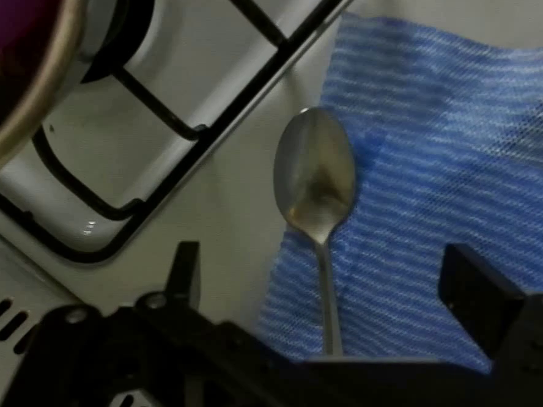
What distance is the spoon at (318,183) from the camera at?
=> The depth is 21.9 cm.
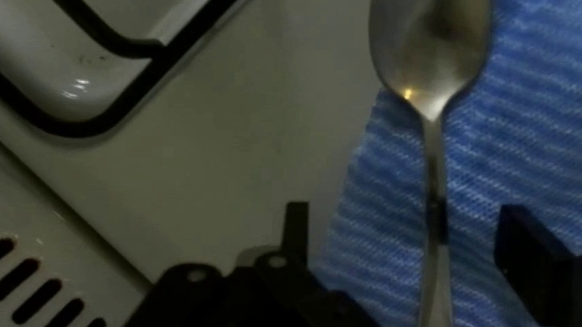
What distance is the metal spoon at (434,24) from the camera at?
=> The depth is 16.2 cm.
